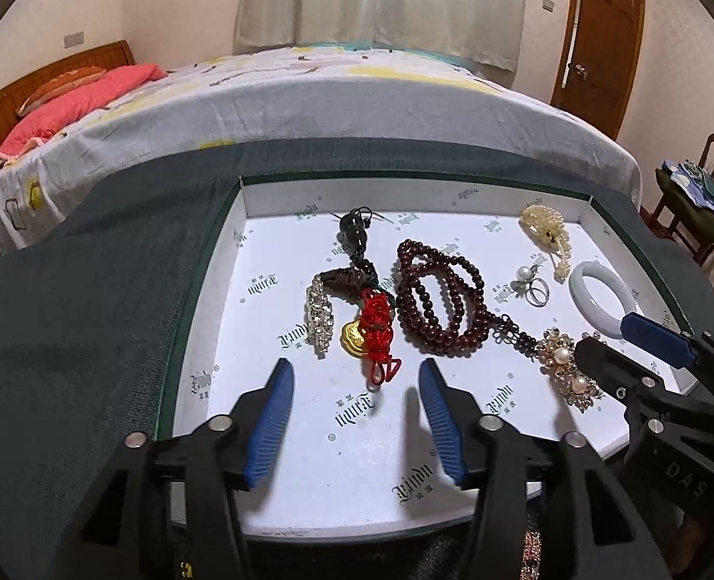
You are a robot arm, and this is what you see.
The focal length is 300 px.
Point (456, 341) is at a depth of 143 mm.
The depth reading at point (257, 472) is 66 mm.
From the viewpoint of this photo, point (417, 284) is 161 mm away.
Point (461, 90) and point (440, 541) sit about 497 mm from each other.
